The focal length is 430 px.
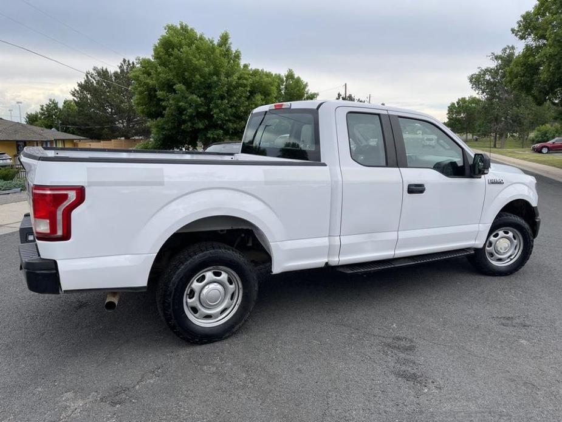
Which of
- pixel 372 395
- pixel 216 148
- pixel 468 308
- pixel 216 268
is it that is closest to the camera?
pixel 372 395

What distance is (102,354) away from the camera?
3363 mm

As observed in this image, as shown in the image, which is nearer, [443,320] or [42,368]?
[42,368]

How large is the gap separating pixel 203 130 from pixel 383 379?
1679cm

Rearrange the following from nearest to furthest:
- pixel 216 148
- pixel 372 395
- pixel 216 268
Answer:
1. pixel 372 395
2. pixel 216 268
3. pixel 216 148

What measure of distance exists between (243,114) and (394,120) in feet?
50.6

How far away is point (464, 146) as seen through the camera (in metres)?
4.56

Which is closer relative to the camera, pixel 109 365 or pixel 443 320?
pixel 109 365

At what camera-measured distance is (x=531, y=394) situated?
287 cm

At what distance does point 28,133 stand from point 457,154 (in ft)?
161

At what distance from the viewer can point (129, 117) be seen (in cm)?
5647

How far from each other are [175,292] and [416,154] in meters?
2.74

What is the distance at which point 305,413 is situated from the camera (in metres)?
2.67

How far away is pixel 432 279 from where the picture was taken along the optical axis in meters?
5.19

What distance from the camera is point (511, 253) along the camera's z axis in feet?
17.2

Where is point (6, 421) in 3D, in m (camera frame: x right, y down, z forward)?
(-1.63, 1.25, 2.55)

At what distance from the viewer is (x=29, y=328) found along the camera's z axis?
380 cm

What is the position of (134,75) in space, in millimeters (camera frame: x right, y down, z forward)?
(-6505, -6006, 19062)

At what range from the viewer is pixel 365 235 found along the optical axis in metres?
4.02

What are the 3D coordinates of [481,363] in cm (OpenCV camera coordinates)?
(152, 116, 326)

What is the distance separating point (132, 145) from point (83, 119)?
7612mm

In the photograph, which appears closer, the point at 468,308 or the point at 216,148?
the point at 468,308

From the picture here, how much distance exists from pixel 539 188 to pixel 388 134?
1357 centimetres
